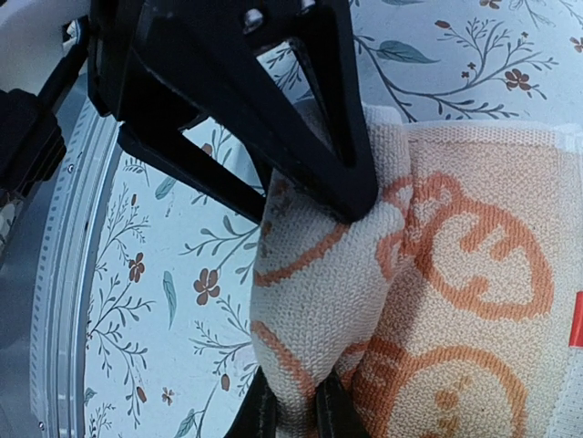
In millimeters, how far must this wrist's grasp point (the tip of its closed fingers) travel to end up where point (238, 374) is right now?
47

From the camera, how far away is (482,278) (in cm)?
8.7

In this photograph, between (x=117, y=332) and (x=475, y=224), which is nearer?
(x=475, y=224)

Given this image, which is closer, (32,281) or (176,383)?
(176,383)

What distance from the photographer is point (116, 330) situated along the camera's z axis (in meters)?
0.17

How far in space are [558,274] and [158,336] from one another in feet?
0.62

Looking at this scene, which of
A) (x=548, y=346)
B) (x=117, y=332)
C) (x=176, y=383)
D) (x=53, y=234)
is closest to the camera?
(x=548, y=346)

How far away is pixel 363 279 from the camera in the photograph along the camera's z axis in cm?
8.4

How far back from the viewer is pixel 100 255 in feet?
0.66

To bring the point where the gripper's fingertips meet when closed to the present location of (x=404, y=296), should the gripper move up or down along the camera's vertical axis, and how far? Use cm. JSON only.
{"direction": "up", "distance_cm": 2.6}

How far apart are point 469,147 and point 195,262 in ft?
0.45

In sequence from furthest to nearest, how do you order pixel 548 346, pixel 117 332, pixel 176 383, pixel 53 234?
pixel 53 234 > pixel 117 332 > pixel 176 383 > pixel 548 346

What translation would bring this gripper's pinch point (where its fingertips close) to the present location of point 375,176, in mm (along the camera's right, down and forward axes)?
(25, -65, 2)

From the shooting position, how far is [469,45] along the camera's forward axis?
11.7 cm

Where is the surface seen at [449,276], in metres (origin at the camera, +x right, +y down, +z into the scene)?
(0.052, 0.020, 0.093)

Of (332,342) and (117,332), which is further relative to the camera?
(117,332)

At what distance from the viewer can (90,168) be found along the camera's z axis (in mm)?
246

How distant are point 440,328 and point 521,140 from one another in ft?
0.25

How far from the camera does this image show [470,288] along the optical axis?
0.09m

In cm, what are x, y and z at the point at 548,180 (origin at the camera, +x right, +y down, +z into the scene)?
(9.1, -1.3, 8.4)

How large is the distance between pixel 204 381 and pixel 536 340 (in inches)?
5.62

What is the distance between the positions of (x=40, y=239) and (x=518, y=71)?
1.419ft

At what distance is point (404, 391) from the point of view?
0.286ft

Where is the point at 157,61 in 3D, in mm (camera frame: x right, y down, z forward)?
(-29, -34, 57)

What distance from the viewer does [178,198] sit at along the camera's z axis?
6.85 inches

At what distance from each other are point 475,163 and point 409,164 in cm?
2.6

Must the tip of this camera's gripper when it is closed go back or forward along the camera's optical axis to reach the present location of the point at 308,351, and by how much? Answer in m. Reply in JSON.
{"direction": "back", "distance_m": 0.020}
